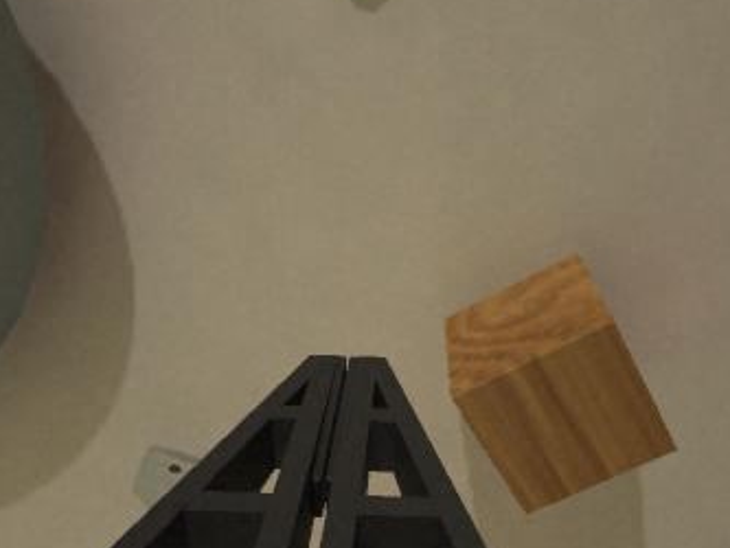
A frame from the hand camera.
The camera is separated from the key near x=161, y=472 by 0.251 m.
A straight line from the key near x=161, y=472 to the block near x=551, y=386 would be 0.140 m long.
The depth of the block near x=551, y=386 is 0.182 m.
